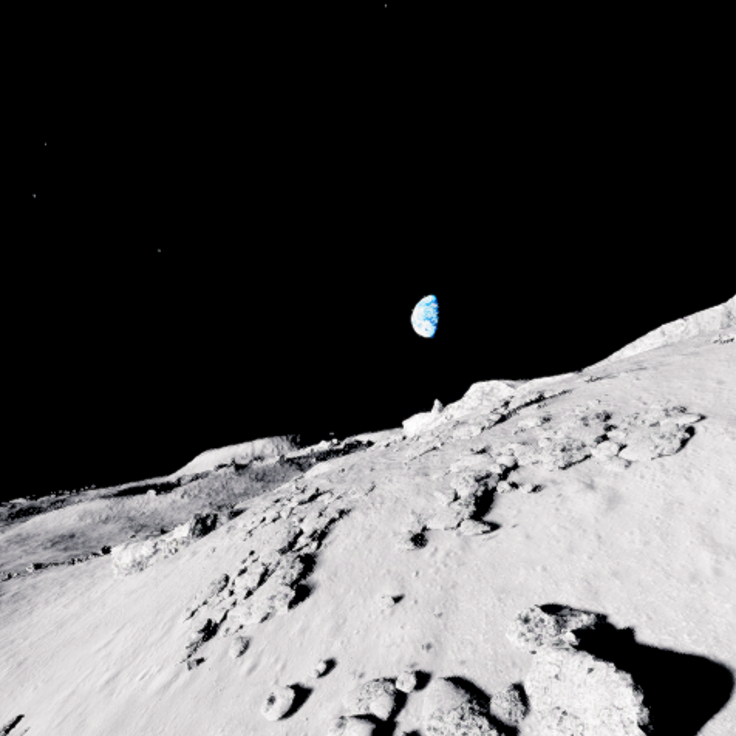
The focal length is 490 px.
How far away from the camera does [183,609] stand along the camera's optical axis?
68.5 ft

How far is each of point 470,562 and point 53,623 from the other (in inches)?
1269

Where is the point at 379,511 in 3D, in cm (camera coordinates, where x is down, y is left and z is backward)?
(615, -44, -2040)

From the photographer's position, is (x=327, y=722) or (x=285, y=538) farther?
(x=285, y=538)

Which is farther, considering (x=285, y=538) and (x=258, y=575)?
(x=285, y=538)

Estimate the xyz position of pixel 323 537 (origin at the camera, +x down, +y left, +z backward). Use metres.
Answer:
(7.33, 1.91, -20.46)

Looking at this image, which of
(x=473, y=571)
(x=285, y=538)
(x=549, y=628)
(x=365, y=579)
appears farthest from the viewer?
(x=285, y=538)

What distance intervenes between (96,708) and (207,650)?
15.5 feet

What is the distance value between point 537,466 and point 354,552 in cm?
734

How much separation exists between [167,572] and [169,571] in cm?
21

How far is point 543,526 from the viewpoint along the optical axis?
1448 centimetres

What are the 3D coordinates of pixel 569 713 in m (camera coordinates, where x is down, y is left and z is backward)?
(6.09, -3.51, -8.36)

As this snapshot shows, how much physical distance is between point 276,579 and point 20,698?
47.4 feet

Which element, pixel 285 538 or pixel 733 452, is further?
pixel 285 538

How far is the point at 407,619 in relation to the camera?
12.9m

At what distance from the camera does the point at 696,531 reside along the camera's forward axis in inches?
467

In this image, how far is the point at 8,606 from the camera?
4359 cm

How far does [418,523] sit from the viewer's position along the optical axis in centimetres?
1701

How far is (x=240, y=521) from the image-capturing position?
103ft

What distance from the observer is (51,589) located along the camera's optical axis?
46.0 m

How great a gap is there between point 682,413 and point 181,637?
1973 cm

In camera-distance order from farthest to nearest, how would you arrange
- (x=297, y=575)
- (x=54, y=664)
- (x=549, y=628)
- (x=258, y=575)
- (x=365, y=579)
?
1. (x=54, y=664)
2. (x=258, y=575)
3. (x=297, y=575)
4. (x=365, y=579)
5. (x=549, y=628)

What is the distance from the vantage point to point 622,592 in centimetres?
1104
